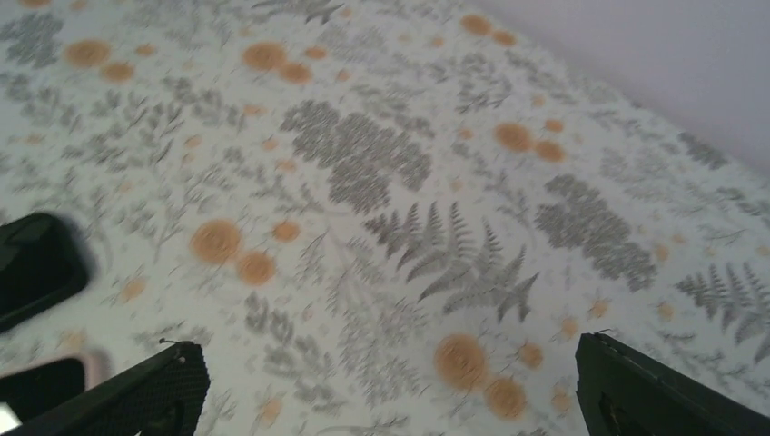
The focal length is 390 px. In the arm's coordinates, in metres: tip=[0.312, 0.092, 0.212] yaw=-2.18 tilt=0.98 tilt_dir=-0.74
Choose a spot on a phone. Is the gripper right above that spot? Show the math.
Phone: at (41, 385)
Spot straight below the gripper: (345, 416)
Offset right in the image: about -0.192 m
Offset up in the image: about 0.013 m
Image right, in the arm's axes = (cos(yaw), sin(yaw)) = (cos(-2.18), sin(-2.18)) = (-0.572, -0.820)
Image up, in the arm's axes = (-sin(yaw), cos(yaw)) = (0.820, -0.572)
Move = offset right * image right + offset up * image up = -0.192 * (-0.572, -0.820) + 0.013 * (0.820, -0.572) = (0.120, 0.150) m
New position = tip + move = (0.312, 0.092) + (0.120, 0.150) = (0.432, 0.242) m
Distance to move = sqrt(0.120^2 + 0.150^2) = 0.192 m
Lined up (within 0.02 m)? 0.192 >= 0.02, so no
